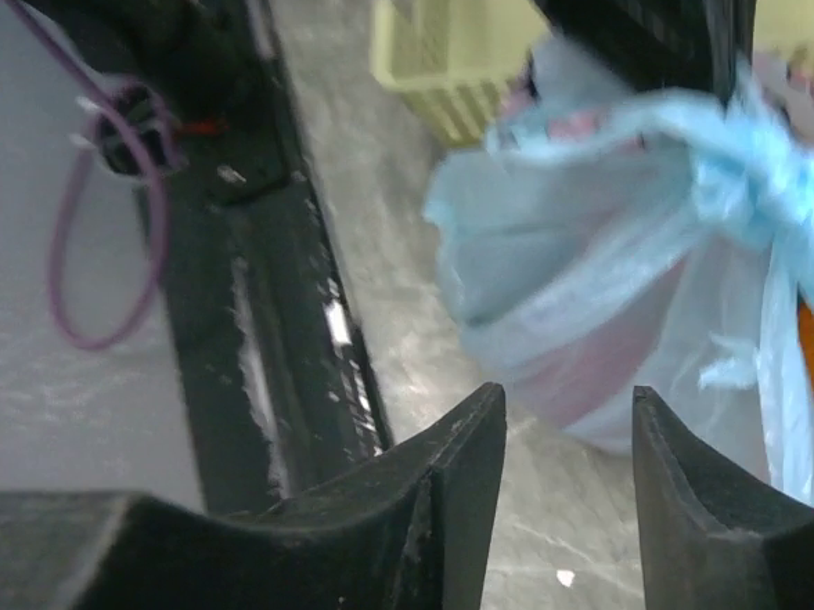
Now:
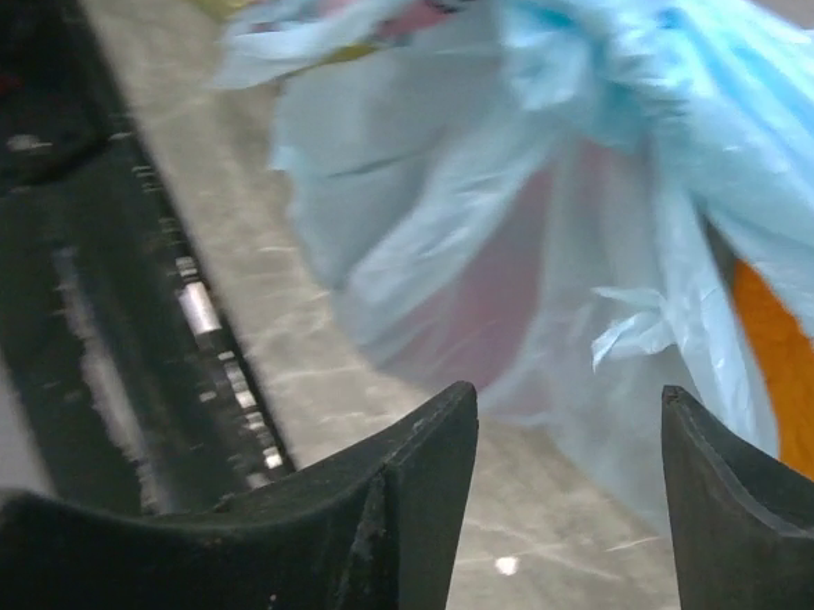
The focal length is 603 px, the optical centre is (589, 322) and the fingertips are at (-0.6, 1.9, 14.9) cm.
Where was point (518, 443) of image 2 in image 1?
[590, 474]
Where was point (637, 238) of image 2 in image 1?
[747, 309]
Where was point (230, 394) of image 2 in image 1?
[355, 397]
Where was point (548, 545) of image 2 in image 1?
[604, 565]
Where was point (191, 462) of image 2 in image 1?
[310, 449]
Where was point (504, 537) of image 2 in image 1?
[567, 553]
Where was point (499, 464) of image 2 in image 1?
[570, 488]
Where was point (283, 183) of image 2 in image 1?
[426, 231]
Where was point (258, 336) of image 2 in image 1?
[382, 353]
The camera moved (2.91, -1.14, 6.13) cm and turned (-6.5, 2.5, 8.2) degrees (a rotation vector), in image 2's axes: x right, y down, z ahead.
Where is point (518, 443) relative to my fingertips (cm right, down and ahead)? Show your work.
In image 1: (590, 474)
Lens distortion: small
Without the rotation = (590, 474) rotated by (6.5, -2.5, -8.2) degrees = (580, 403)
Disparity in x = 580 − 518 = 62 px
Pixels from centre = 580 − 589 = -9 px
Depth = (focal length × move right − pixels from centre × move ahead) ÷ disparity = (603 × 2.91 − (-9) × 6.13) ÷ 62 = (1754.73 − (-55.17)) ÷ 62 = 1809.9 ÷ 62 = 29.2 cm
Right of the camera = (x − centre x) × depth ÷ focal length = (518 − 589) × 29.2 ÷ 603 = -3.4 cm
Down from the camera = (y − centre y) × depth ÷ focal length = (443 − 322) × 29.2 ÷ 603 = 5.9 cm
From the fingertips = (right, down, depth) − fingertips = (-3.4, 5.9, 29.2) − (-0.6, 1.9, 14.9) = (-2.8, 4.0, 14.3) cm
Would closing now pinch that exact spot? no
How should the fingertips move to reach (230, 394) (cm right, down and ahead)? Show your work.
In image 1: (355, 397)
Lens distortion: small
Without the rotation = (355, 397) rotated by (6.5, -2.5, -8.2) degrees = (335, 364)
Disparity in x = 335 − 230 = 105 px
Pixels from centre = 335 − 589 = -254 px
Depth = (focal length × move right − pixels from centre × move ahead) ÷ disparity = (603 × 2.91 − (-254) × 6.13) ÷ 105 = (1754.73 − (-1557.02)) ÷ 105 = 3311.75 ÷ 105 = 31.5 cm
Right of the camera ≈ -19.0 cm
Down from the camera ≈ 3.8 cm
From the fingertips = (right, down, depth) − fingertips = (-19.0, 3.8, 31.5) − (-0.6, 1.9, 14.9) = (-18.4, 1.9, 16.6) cm
Would closing now pinch that exact spot? no
